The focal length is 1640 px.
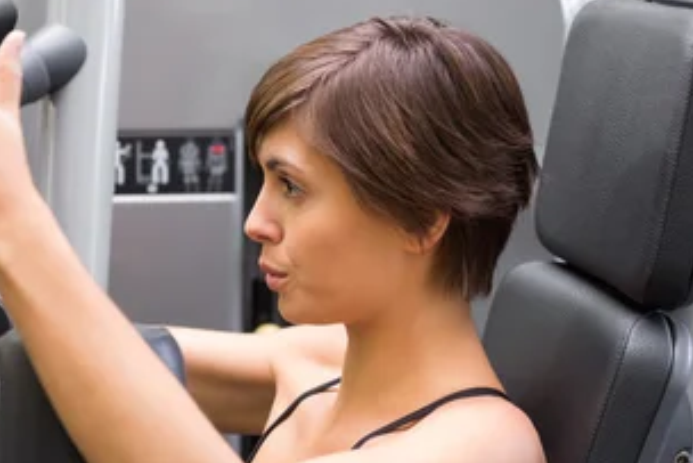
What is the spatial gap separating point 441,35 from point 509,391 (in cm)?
26

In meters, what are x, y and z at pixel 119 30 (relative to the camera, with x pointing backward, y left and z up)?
(-1.04, 0.14, 0.13)

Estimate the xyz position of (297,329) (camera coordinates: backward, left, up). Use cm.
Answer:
(-131, 4, -8)

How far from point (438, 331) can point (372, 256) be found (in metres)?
0.08

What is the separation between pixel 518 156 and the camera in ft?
3.64

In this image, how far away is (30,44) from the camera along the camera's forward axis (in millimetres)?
915

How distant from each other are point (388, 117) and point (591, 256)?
171 mm

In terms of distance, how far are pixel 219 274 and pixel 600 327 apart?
62 centimetres

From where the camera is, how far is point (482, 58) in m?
1.10

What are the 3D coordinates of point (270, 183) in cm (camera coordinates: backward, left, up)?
(-108, 5, 3)

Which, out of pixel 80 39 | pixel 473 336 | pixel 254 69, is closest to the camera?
pixel 80 39

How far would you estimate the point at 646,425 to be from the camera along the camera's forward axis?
1049 millimetres

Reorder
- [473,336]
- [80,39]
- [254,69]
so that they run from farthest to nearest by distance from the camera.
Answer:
[254,69], [473,336], [80,39]

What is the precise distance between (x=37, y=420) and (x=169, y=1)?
73cm

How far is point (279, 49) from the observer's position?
1.59 meters

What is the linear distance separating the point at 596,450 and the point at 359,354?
0.58ft

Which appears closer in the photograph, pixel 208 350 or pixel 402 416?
pixel 402 416

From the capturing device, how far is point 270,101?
1.09 meters

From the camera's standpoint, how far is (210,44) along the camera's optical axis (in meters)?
1.57

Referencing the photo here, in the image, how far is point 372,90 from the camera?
106 centimetres

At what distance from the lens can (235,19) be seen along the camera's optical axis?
1.57m

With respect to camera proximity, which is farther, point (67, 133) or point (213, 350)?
point (213, 350)

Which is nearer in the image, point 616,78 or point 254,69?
point 616,78
